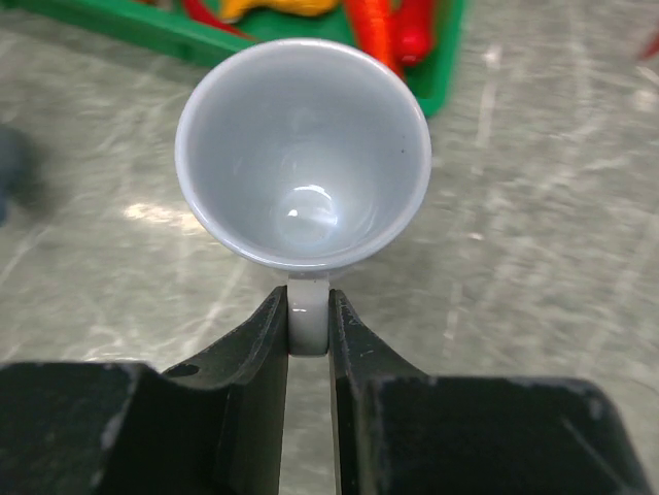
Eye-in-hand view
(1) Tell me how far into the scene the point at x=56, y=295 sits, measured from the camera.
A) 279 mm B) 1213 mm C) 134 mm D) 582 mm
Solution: A
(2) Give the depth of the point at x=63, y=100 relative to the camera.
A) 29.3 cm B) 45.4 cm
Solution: A
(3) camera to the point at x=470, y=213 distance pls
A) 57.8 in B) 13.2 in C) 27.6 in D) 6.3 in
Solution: B
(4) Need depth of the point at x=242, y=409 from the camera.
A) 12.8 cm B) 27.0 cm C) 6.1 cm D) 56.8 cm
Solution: C
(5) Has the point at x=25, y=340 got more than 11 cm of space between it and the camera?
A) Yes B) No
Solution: A
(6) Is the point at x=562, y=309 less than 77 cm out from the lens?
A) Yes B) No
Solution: A
